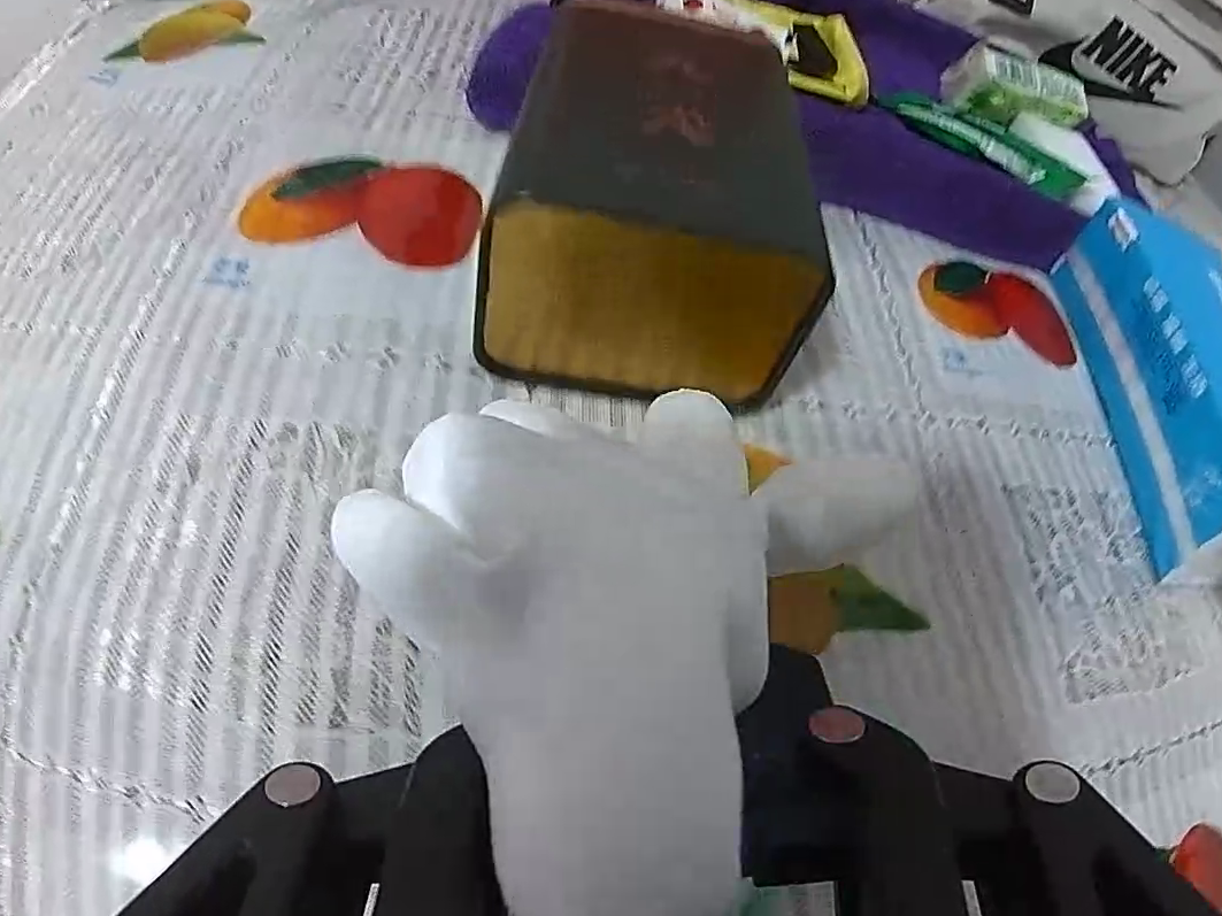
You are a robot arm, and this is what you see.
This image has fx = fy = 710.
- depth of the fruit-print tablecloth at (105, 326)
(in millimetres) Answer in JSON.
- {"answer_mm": 160}
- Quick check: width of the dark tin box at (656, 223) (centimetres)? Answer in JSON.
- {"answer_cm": 8}
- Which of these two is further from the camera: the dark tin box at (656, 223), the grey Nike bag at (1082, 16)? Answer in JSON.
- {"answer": "grey Nike bag"}
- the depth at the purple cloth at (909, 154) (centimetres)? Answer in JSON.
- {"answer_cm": 26}
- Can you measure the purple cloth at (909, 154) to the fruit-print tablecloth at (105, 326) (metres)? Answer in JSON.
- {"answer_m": 0.29}
